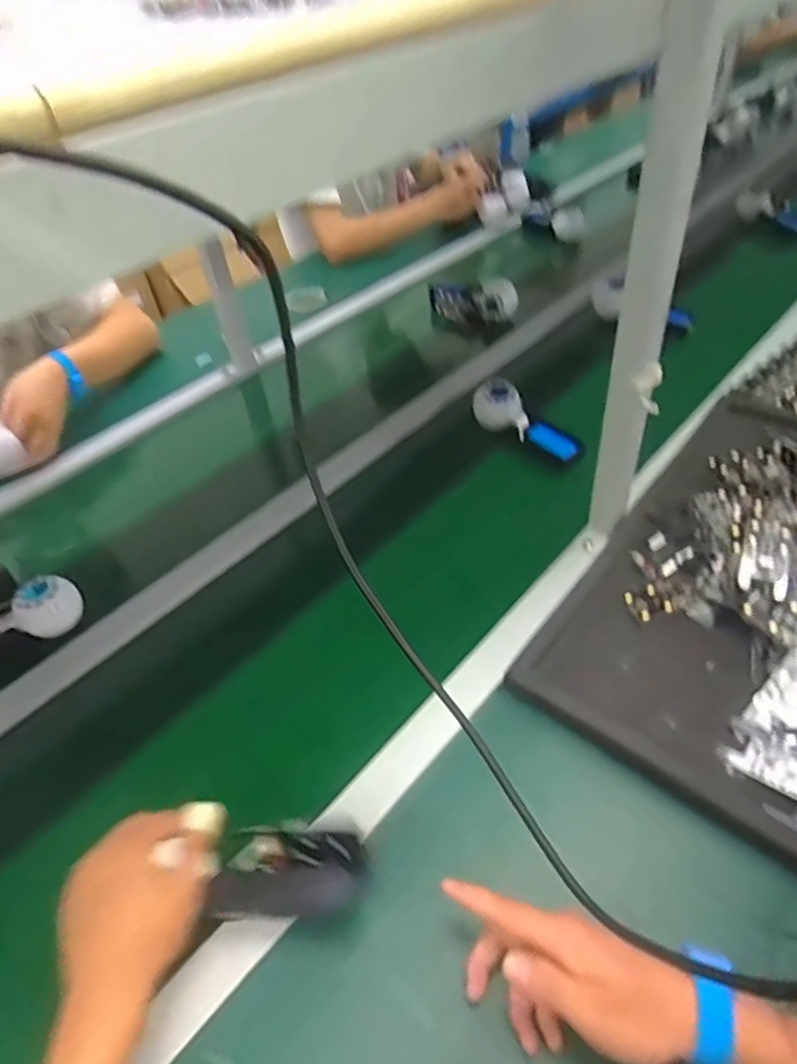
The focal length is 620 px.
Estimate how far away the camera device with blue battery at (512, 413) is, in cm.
83.5
